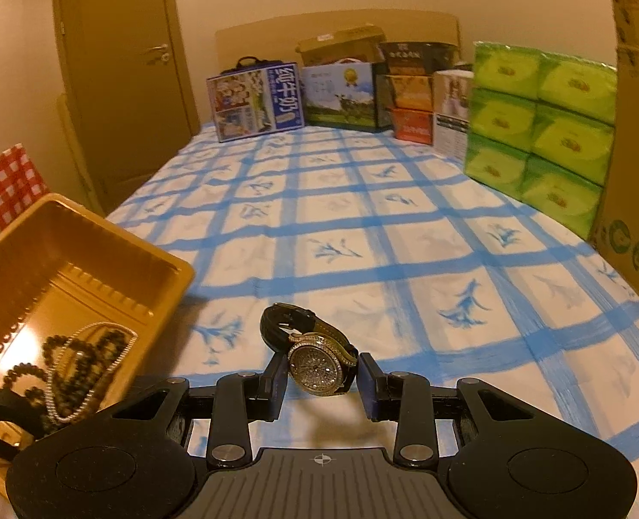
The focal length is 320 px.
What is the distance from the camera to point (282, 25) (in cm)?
137.0

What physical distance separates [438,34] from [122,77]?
188.7cm

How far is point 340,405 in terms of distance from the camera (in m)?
0.204

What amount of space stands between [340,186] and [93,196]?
86.16 inches

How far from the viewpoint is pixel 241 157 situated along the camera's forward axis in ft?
2.469

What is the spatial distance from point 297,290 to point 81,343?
0.738 feet

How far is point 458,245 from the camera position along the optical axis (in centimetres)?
34.4

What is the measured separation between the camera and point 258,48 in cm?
144.5

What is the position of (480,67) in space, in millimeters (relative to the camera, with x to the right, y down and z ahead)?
(259, -319, 408)

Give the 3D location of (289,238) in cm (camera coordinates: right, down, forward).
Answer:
(-3.7, -2.6, 39.7)

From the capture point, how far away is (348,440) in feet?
0.597

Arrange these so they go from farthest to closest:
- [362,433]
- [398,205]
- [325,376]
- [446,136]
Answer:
[446,136] → [398,205] → [362,433] → [325,376]

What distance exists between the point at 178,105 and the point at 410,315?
1937 millimetres

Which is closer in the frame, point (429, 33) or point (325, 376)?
point (325, 376)

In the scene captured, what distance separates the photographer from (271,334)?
0.498 feet

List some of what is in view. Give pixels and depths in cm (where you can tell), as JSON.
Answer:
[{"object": "jewelled watch", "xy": [314, 364], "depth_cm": 13.6}, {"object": "beads", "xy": [77, 374], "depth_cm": 21.0}, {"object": "blue-checked white cover", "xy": [408, 252], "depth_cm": 34.5}, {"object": "tray", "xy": [121, 243], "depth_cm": 28.5}, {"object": "black band", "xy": [0, 433]}]

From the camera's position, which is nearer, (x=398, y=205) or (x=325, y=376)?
(x=325, y=376)

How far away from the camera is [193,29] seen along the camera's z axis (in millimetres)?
1388
